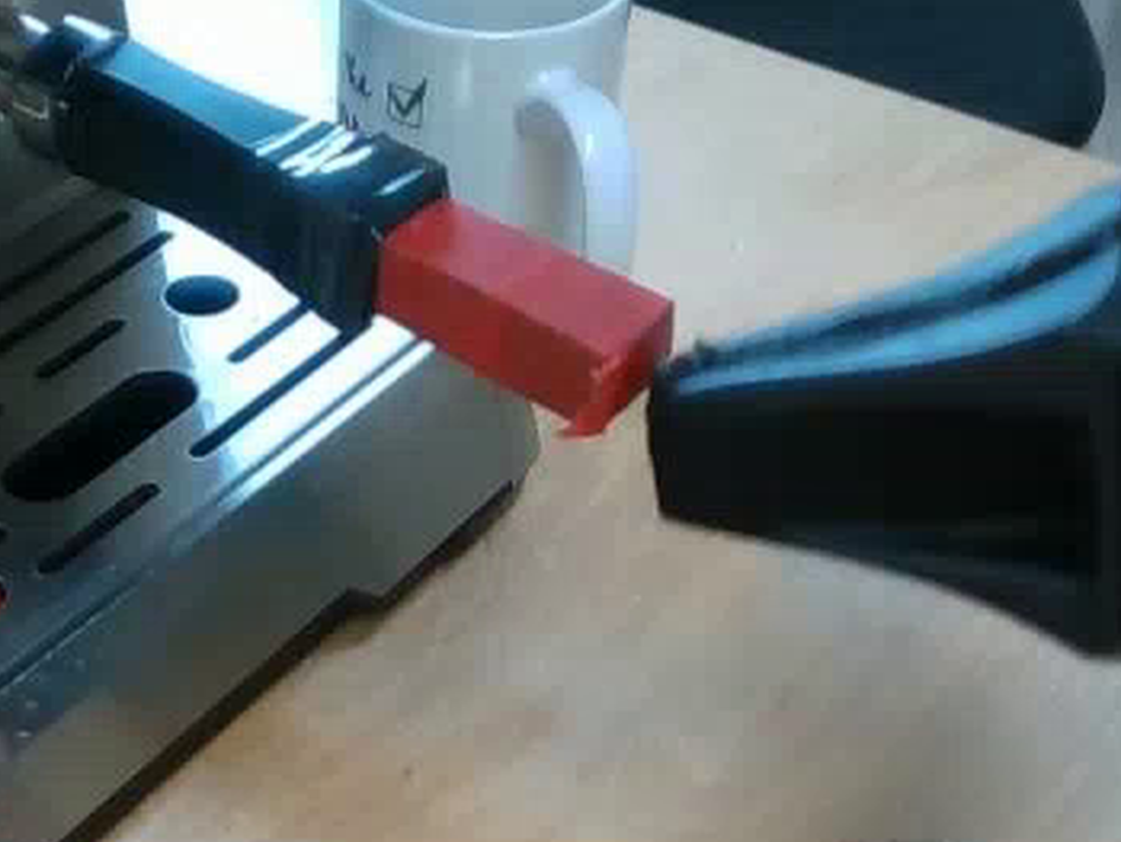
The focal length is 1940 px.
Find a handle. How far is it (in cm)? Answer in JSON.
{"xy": [565, 113], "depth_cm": 50.2}
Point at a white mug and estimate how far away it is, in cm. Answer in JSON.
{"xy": [472, 75], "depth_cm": 51.1}
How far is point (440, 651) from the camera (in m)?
0.470
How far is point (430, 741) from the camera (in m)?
0.448
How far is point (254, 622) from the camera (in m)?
0.425
